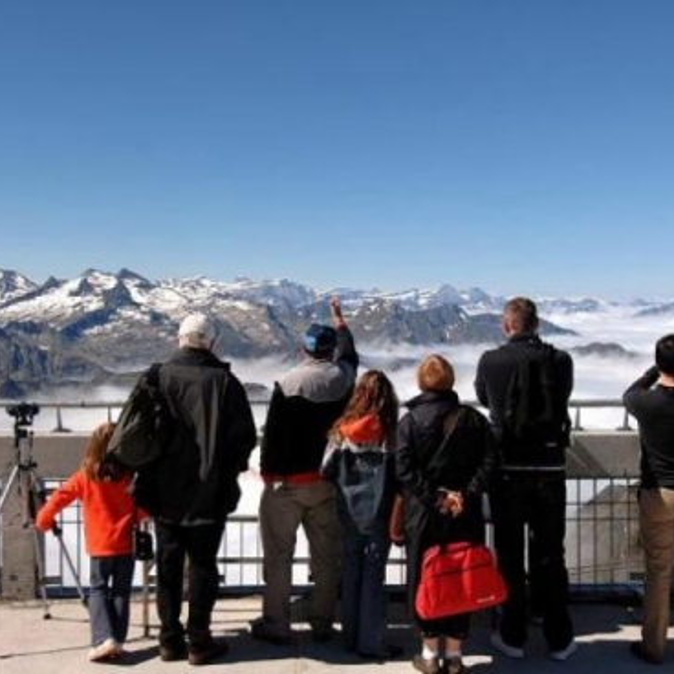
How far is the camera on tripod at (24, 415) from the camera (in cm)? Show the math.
Endpoints: (5, 410), (40, 410)
Real size ~ 26.3 cm
Size in pixels = 40 - 5 = 35 px
Focal length ~ 890 px
Depth = focal length * real size / size in pixels = 890 * 26.3 / 35 = 668.8 cm
